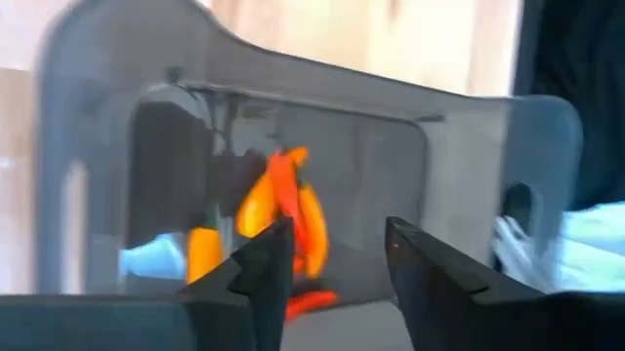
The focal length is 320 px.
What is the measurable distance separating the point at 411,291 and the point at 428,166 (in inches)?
5.80

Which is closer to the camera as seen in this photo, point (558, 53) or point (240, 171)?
point (240, 171)

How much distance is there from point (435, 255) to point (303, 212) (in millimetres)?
86

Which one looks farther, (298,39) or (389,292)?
(389,292)

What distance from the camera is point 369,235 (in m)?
0.20

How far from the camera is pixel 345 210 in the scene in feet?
0.62

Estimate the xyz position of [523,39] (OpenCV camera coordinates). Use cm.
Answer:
(16.4, -10.9, 24.5)

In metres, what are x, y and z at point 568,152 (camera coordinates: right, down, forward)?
(0.115, -0.012, 0.142)

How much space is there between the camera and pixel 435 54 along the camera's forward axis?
0.682 feet

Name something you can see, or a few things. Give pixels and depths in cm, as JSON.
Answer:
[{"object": "tub", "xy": [117, 89], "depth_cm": 13.3}]

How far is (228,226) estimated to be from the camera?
0.525 feet

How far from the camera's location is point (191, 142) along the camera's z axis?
14.8 centimetres

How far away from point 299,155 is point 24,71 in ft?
0.38

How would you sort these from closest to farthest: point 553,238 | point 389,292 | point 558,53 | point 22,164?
1. point 22,164
2. point 553,238
3. point 389,292
4. point 558,53

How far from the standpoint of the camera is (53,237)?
0.423 ft

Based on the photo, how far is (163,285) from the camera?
15.0 centimetres

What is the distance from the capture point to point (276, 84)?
0.16 meters

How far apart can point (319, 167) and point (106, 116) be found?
10.4 centimetres
